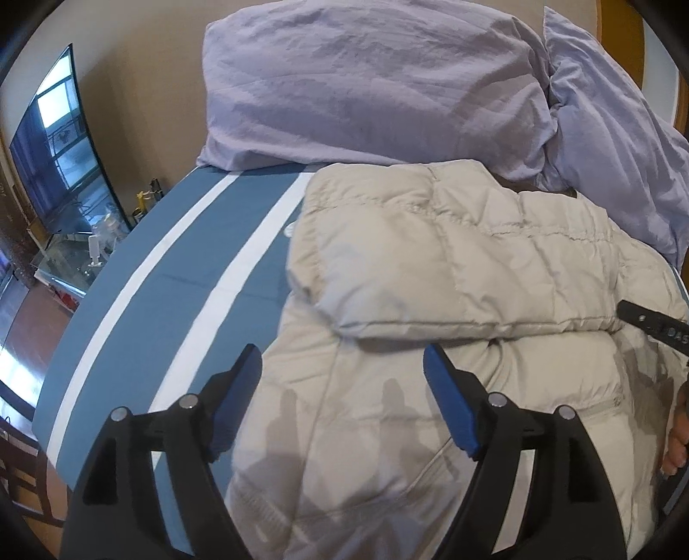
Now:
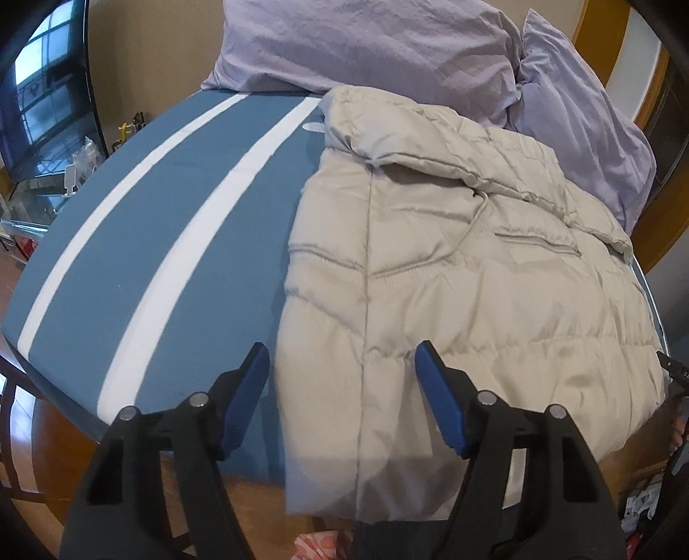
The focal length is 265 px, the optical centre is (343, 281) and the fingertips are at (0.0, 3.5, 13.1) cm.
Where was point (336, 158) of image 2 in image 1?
[298, 315]
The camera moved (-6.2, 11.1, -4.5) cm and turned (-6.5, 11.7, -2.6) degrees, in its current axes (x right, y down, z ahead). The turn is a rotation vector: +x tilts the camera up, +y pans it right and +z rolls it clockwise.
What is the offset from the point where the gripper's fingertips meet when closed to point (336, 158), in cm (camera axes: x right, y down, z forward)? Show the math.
Same point in image 1: (298, 315)
Lens distortion: too large to triangulate
Depth by eye ≈ 21.6 cm
Right of the camera ≈ -0.6 cm
Down from the camera ≈ -10.9 cm
Offset = (right, down, depth) - fingertips = (-0.6, -10.9, 21.6) - (0.0, 3.5, 13.1) = (-0.6, -14.4, 8.5) cm
Between the fingers? no
